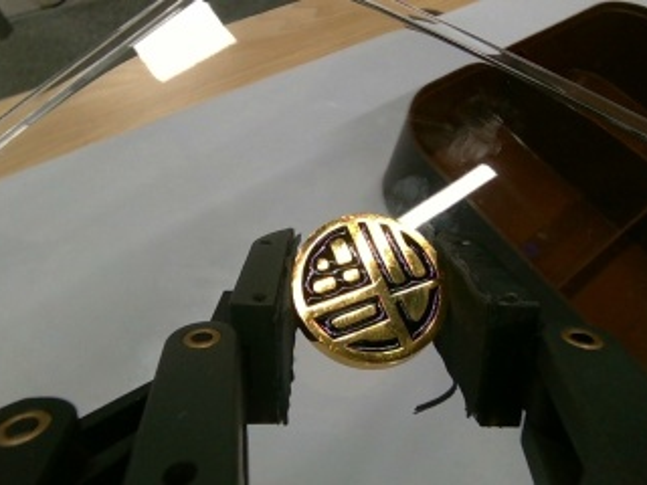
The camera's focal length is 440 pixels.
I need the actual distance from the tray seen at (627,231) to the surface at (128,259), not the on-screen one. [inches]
The distance is about 12.3 inches.
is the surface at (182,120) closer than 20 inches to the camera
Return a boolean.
True
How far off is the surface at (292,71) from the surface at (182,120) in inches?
~3.6 inches
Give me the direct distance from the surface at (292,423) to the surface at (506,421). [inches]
~6.3 inches
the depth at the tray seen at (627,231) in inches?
It's about 11.2 inches away.
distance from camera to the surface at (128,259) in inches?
It's 9.7 inches away.
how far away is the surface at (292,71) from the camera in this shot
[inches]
Looks like 13.1 inches.
